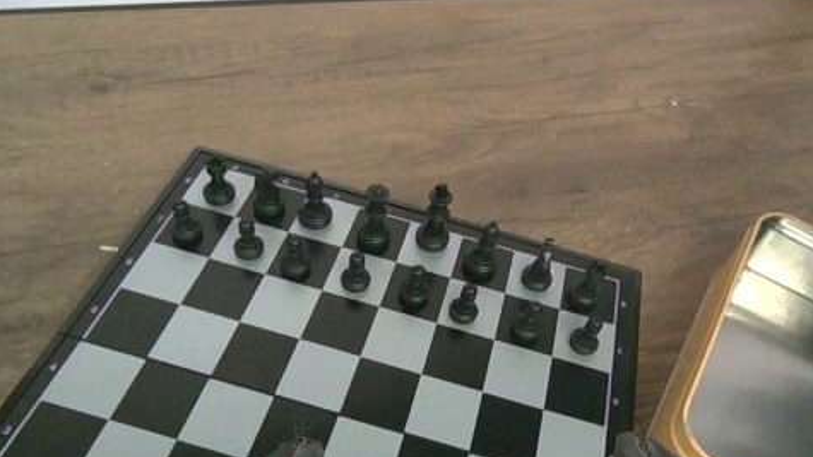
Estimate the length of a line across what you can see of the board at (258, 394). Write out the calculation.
Physical size ≈ 29.2 cm
Opposite edges: (13, 394), (633, 396)
Size in the image = sqrt((633 - 13)^2 + (396 - 394)^2) = 620 px
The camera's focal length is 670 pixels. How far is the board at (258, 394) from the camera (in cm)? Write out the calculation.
Distance from the camera = focal length * physical size / size in the image = 670 * 29.2 / 620 = 31.6 cm
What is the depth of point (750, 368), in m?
0.390
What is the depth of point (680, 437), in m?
0.294
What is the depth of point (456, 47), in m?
0.551
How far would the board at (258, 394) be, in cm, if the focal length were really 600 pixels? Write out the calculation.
Distance from the camera = focal length * physical size / size in the image = 600 * 29.2 / 620 = 28.3 cm
